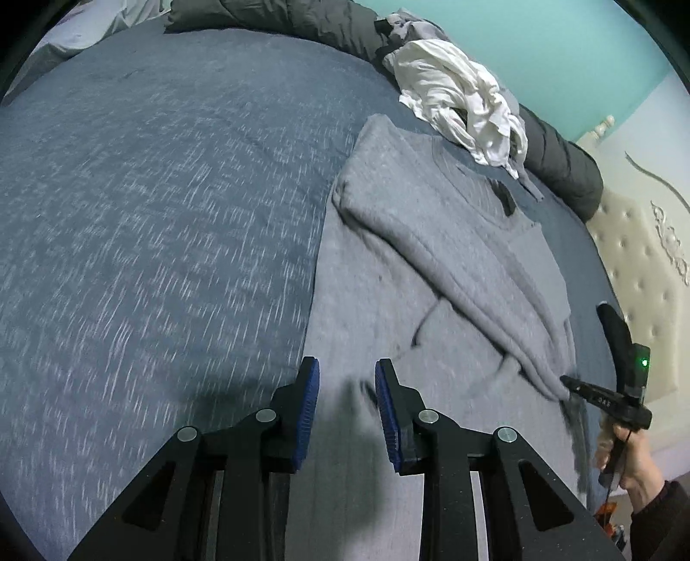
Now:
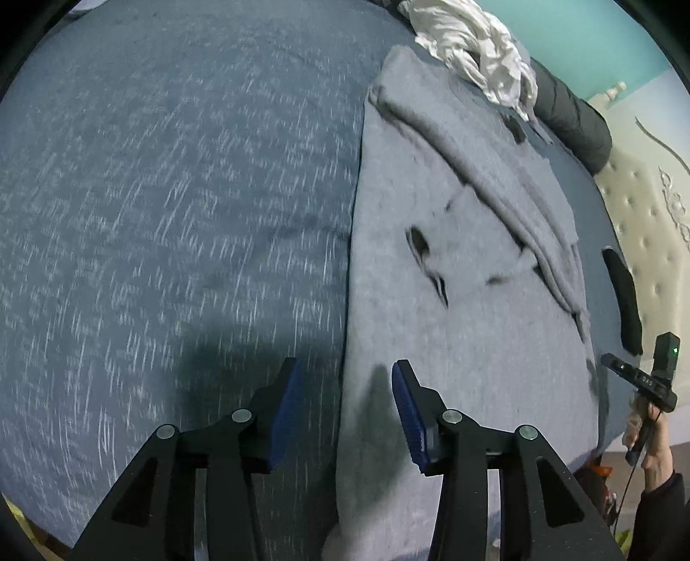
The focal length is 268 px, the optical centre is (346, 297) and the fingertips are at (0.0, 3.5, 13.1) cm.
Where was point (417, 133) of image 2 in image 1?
[384, 243]
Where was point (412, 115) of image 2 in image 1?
[378, 224]
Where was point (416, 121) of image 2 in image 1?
[383, 231]
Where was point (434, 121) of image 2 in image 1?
[404, 227]
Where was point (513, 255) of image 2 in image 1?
[492, 367]
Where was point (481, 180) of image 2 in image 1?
[459, 291]
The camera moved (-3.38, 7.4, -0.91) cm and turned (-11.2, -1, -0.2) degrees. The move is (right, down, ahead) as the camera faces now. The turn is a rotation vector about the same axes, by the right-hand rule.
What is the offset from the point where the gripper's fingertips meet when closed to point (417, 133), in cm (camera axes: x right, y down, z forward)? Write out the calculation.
Same point in image 1: (384, 243)
Lens distortion: too large to triangulate
Depth by eye ≈ 23.2 cm
Right of the camera ≈ 7.3 cm
Down from the camera ≈ -16.9 cm
From the fingertips = (right, down, depth) - fingertips = (7.3, -16.9, 23.2) - (0.0, 3.5, 13.1) = (7.3, -20.4, 10.1) cm
Between the fingers? no
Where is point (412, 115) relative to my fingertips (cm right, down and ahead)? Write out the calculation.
Same point in image 1: (378, 224)
Lens distortion: too large to triangulate
Depth by eye ≈ 21.6 cm
Right of the camera ≈ 6.6 cm
Down from the camera ≈ -18.1 cm
From the fingertips = (right, down, depth) - fingertips = (6.6, -18.1, 21.6) - (0.0, 3.5, 13.1) = (6.6, -21.6, 8.5) cm
Between the fingers? no
